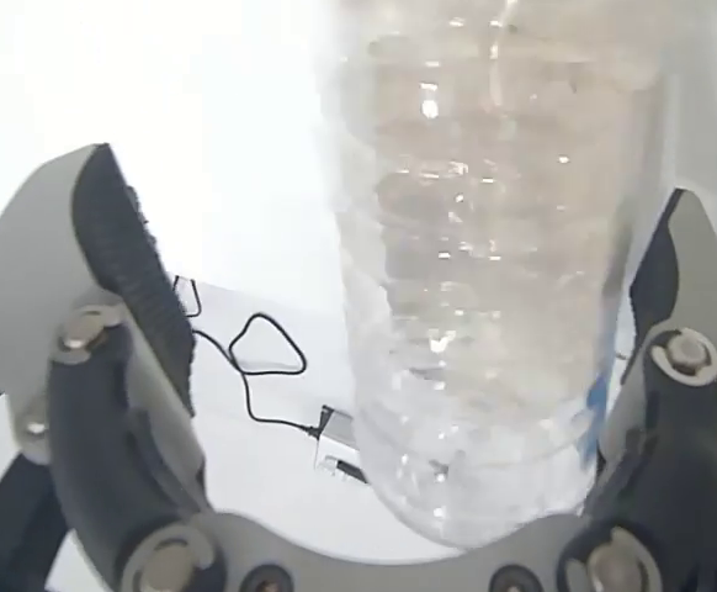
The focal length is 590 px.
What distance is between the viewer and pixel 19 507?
0.084m

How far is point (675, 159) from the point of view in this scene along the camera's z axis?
0.437 ft

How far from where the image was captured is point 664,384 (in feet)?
0.271

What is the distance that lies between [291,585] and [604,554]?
0.032 meters

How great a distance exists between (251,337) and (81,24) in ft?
3.518

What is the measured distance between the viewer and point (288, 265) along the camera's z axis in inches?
8.04

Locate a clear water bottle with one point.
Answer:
(493, 115)

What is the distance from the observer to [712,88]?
0.393 ft

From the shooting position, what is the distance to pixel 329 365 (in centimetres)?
119.8

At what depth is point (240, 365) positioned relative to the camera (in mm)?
1291

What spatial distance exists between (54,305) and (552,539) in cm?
7.5

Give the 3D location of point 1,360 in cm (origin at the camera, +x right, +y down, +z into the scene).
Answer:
(-5.1, 0.9, 9.0)

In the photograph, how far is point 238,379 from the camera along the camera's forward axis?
1325 millimetres

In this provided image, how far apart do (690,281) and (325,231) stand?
4.47 inches

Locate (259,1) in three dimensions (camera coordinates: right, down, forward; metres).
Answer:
(-0.027, -0.077, 0.148)
